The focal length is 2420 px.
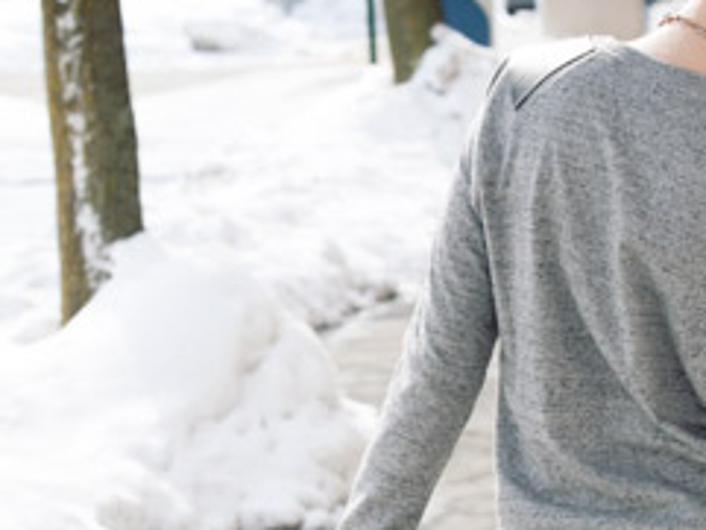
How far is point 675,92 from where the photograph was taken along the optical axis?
247 centimetres

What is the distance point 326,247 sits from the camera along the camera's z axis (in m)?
13.0

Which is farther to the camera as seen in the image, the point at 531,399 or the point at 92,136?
the point at 92,136

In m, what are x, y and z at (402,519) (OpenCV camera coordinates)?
(0.06, 0.29, 2.72)

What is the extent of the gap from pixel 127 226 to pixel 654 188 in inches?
276

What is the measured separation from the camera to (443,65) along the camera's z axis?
21.1m

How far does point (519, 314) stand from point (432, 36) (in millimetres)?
19451

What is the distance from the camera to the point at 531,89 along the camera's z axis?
8.33 feet

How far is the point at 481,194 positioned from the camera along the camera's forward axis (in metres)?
2.59

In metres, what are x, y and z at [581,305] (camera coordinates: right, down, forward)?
(0.24, 0.04, 2.50)

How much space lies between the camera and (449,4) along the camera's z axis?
24.6m

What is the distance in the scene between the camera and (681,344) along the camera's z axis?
244cm

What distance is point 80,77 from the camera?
30.7 feet

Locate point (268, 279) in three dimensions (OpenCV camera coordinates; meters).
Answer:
(-0.42, 0.07, 11.93)

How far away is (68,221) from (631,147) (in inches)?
274

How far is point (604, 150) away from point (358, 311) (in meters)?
9.85

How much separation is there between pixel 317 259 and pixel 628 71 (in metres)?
10.2

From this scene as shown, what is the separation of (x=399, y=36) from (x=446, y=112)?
1.71 metres

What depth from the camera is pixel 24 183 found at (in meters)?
18.2
